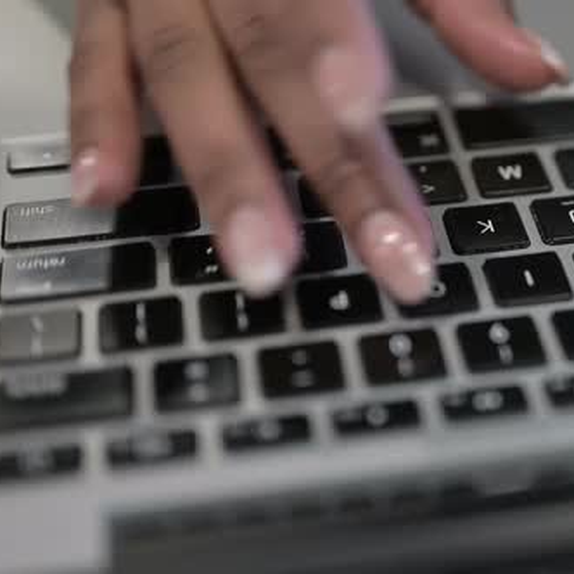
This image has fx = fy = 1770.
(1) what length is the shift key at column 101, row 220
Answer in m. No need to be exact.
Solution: 0.04 metres
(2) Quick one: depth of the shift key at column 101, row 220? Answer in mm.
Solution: 365 millimetres
